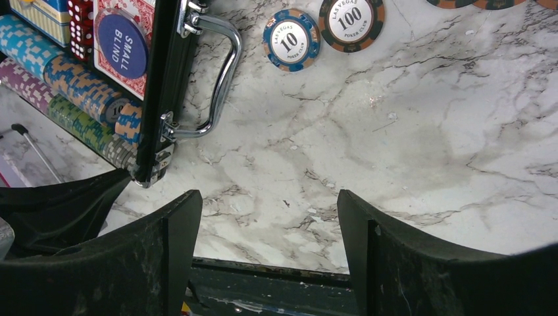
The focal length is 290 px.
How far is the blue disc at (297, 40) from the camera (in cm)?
20.4
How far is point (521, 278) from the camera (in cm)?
4.0
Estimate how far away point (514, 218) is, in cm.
19.6
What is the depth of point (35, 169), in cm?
50.1
